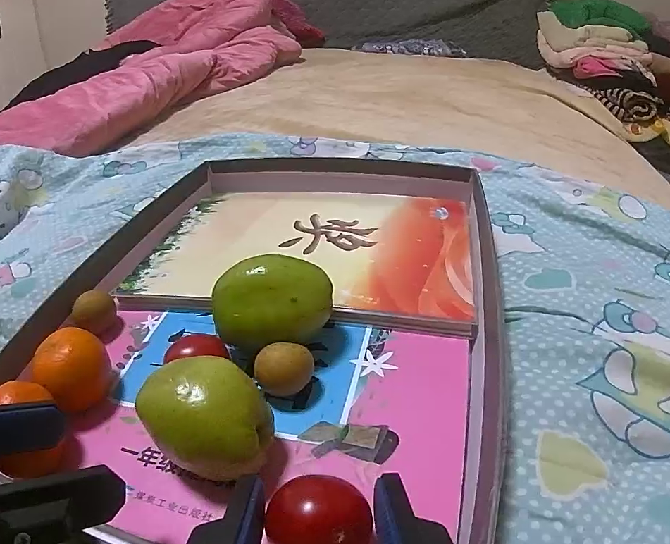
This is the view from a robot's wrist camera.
Is the surface at column 405, row 217 nearer the camera than the surface at column 333, row 146, or is it the reverse? The surface at column 405, row 217
Is the surface at column 282, row 99 nearer the camera than the surface at column 191, row 133, or is it the reverse? The surface at column 191, row 133
Is the surface at column 387, row 349 nearer the camera than the surface at column 59, row 104, or is it the reverse? The surface at column 387, row 349
